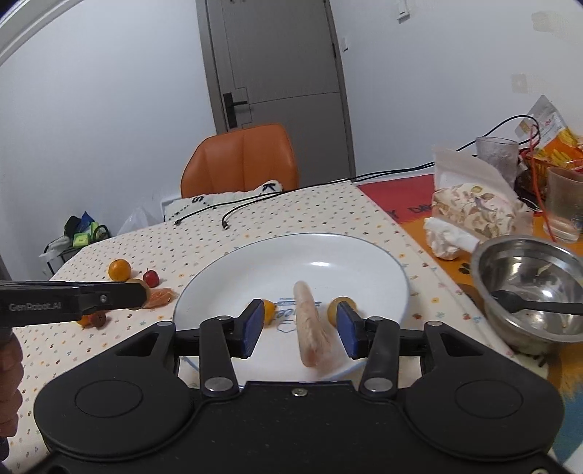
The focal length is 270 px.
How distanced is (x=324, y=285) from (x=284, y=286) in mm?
43

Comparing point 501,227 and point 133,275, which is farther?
point 133,275

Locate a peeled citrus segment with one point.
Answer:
(312,328)

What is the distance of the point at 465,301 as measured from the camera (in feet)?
0.71

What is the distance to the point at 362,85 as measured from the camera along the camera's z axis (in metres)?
1.38

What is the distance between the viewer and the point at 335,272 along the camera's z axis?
28.5 centimetres

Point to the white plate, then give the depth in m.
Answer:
[292, 263], 0.309 m

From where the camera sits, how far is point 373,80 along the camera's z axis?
4.041 feet

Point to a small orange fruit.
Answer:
(269, 310)

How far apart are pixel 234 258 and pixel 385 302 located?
17.4cm

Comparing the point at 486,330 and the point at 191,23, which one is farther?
the point at 191,23

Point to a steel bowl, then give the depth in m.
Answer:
[528, 288], 0.192 m

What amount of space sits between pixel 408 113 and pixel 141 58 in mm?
1688

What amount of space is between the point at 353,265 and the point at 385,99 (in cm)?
122.6

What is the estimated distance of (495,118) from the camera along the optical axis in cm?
58.0

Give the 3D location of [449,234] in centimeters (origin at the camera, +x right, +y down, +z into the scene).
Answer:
(17.3, -0.8, 28.1)

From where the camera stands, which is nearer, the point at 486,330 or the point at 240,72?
the point at 486,330

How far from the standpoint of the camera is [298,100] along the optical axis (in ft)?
5.32

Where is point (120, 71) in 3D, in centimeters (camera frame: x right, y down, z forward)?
(-121.9, -114.8, 127.5)

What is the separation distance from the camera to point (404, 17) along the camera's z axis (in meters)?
0.77

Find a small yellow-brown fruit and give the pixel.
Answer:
[333, 311]

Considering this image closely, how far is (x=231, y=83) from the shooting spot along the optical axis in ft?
4.90
